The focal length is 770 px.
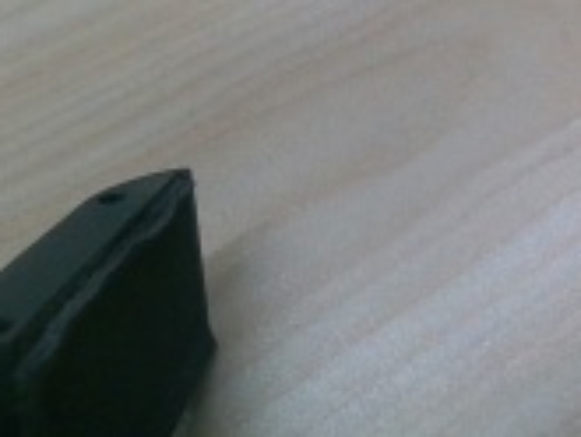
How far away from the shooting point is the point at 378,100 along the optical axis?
12.0cm

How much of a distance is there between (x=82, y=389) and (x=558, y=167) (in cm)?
7.3

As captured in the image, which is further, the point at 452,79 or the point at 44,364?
the point at 452,79

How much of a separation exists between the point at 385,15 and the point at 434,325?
5.4cm

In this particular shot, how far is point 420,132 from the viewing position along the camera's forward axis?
11.6 cm

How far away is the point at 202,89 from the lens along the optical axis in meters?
0.127

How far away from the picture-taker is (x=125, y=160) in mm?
123

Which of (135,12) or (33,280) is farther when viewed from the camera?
(135,12)

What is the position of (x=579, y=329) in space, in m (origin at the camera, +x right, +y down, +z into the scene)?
(0.039, 0.015, 0.099)

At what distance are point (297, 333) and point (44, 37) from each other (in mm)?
69

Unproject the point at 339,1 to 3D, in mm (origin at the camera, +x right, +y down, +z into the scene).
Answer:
(9, -37, 130)

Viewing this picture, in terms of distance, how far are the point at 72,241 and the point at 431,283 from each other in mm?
50

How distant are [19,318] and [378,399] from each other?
0.051 m

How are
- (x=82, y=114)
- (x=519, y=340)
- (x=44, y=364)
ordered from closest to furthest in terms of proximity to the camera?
(x=44, y=364) → (x=519, y=340) → (x=82, y=114)

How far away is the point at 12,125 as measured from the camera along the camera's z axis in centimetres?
13.0

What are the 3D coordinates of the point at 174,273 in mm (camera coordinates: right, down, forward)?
(-12, 6, 84)

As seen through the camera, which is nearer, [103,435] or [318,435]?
[103,435]

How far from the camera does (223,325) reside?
109mm

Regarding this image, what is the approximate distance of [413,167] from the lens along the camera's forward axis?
0.374ft

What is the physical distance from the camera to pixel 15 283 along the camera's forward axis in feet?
0.232

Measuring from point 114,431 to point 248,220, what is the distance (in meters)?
0.047

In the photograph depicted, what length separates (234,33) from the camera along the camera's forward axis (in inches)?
5.13

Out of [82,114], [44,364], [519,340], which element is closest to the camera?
[44,364]
